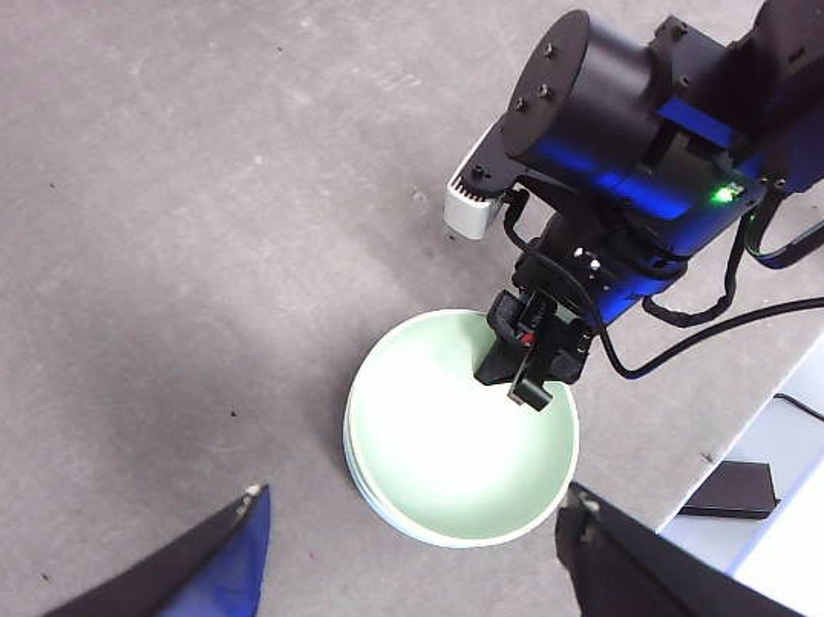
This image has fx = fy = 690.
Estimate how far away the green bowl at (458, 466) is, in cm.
41.9
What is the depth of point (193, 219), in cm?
54.0
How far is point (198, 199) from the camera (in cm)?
54.9
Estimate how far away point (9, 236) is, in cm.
52.0
